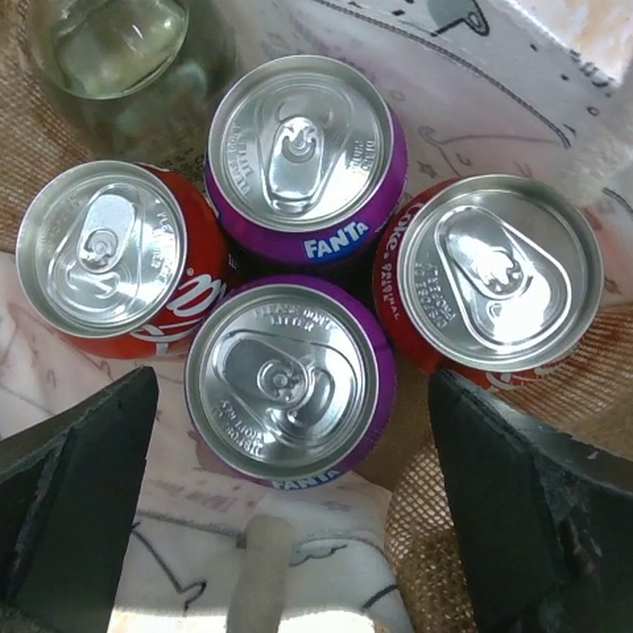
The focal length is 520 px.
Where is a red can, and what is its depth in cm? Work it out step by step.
Location: (127, 264)
Edge pixels: (67, 338), (179, 174)
Span in the image = √((179 − 67)² + (338 − 174)²) = 199 px
True span ≈ 6.1 cm
Depth = focal length × true span ÷ span in the image = 520 × 6.1 ÷ 199 = 15.9 cm
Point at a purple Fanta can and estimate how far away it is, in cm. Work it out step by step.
Location: (305, 170)
Edge pixels: (293, 266), (321, 57)
Span in the image = √((321 − 293)² + (266 − 57)²) = 211 px
True span ≈ 6.2 cm
Depth = focal length × true span ÷ span in the image = 520 × 6.2 ÷ 211 = 15.3 cm
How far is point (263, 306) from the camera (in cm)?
14.7
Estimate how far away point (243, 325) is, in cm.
14.7
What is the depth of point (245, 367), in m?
0.14
